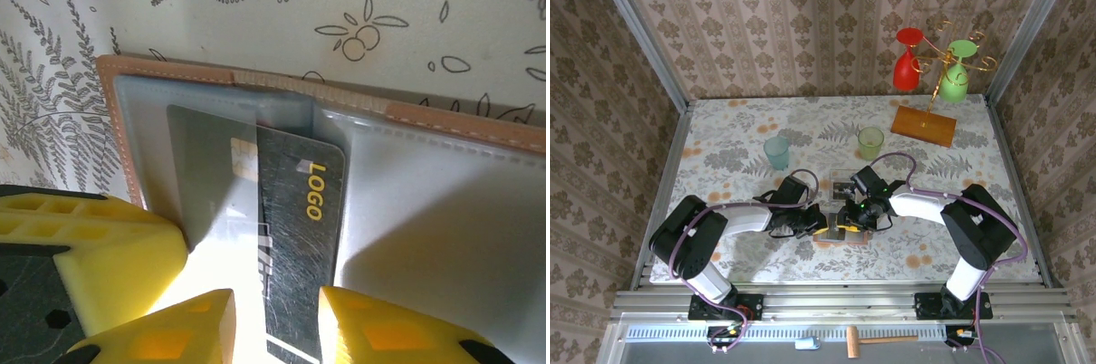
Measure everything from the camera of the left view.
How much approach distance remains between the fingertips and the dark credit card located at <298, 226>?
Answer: 12 mm
